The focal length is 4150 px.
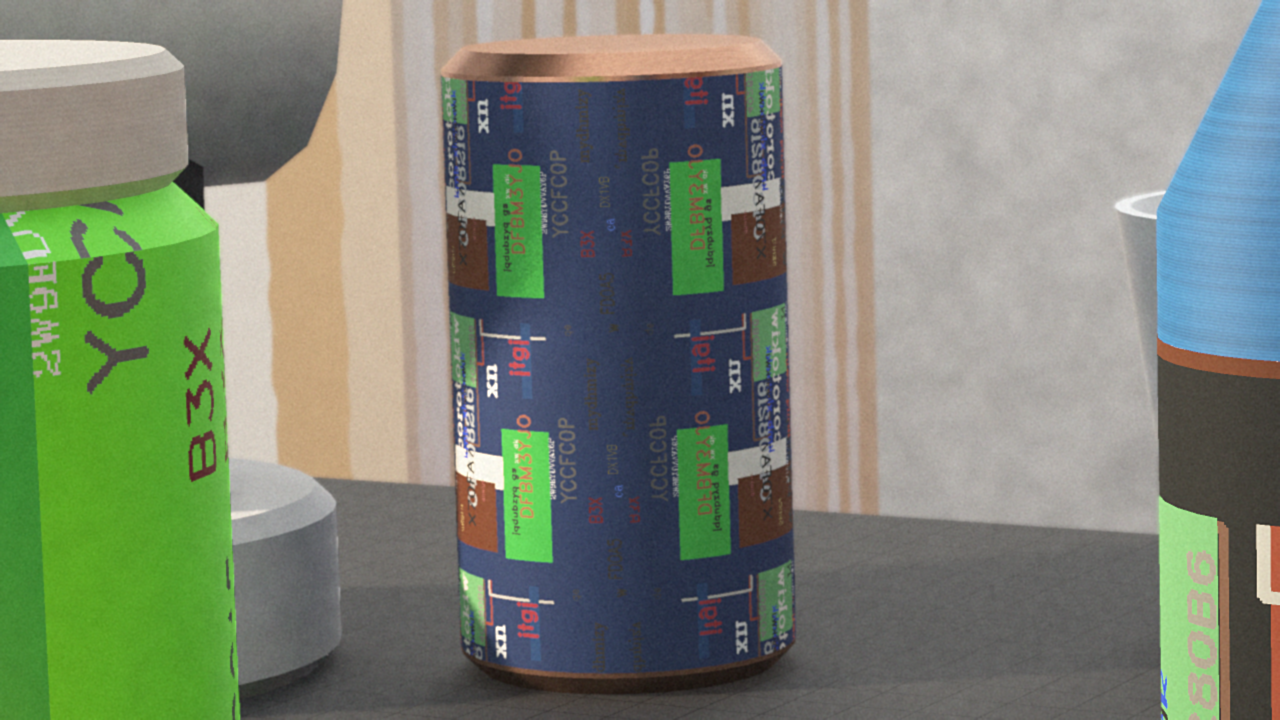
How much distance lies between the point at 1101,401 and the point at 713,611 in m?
3.313

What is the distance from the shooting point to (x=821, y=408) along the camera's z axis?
8.427 ft

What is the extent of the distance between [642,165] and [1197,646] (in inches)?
10.37

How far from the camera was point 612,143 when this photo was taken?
2.532 ft

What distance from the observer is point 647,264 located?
2.543 feet

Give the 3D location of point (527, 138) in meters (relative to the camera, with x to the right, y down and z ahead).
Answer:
(-0.021, -0.041, 0.776)

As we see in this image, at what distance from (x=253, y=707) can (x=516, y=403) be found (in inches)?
3.01

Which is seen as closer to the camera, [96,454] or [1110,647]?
[96,454]

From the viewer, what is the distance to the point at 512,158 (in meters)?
0.778

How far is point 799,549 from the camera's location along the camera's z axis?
3.068ft

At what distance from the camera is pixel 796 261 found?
2.531 metres

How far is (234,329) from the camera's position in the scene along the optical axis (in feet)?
7.232

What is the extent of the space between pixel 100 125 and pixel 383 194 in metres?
1.705

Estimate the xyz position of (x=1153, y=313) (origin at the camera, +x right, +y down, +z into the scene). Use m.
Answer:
(0.100, -0.009, 0.807)

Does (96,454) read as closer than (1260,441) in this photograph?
Yes

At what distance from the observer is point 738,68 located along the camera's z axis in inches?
30.72

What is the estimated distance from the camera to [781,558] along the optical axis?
2.632 ft

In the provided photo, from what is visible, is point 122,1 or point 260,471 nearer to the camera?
point 122,1

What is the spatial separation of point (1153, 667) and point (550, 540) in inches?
4.71

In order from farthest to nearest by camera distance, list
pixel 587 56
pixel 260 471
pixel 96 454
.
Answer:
pixel 260 471, pixel 587 56, pixel 96 454

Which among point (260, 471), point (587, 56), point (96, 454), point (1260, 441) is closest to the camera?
point (96, 454)

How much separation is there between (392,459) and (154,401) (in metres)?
1.719

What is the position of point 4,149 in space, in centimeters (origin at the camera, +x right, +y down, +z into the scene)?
(-6.7, -2.2, 43.5)
